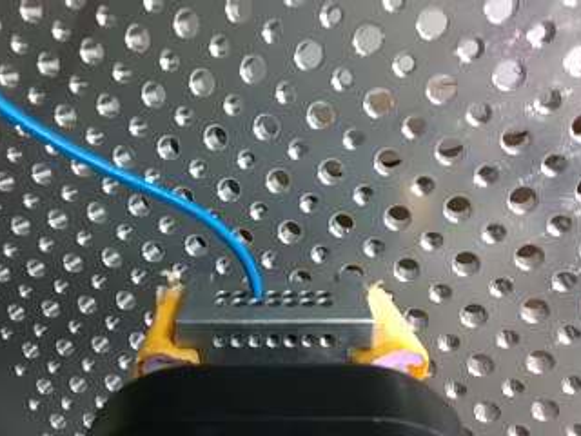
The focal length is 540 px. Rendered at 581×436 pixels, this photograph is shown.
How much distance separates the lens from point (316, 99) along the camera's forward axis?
0.19 m

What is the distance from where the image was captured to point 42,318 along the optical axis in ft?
0.81

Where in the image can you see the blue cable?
(104, 168)

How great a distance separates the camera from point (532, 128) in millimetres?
178

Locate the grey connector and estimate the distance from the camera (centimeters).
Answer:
(276, 336), 11.4 centimeters

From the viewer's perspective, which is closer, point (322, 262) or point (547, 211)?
point (547, 211)

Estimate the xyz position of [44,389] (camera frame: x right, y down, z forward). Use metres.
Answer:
(-0.122, 0.085, 0.264)

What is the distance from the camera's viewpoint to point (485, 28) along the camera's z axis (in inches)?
6.80

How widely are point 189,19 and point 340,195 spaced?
0.268ft

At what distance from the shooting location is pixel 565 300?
7.54 inches

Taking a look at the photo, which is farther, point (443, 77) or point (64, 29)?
point (64, 29)

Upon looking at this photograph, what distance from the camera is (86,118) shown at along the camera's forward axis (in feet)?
0.70

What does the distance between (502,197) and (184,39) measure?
12.2cm

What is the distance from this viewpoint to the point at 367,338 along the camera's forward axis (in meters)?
0.11

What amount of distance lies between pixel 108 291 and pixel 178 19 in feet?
0.39

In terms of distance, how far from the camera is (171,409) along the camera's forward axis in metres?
0.08

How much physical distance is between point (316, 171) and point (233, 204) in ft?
0.12

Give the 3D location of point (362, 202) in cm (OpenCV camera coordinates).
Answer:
(2.6, -0.6, 19.8)

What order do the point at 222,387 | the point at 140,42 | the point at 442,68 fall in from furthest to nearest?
the point at 140,42
the point at 442,68
the point at 222,387
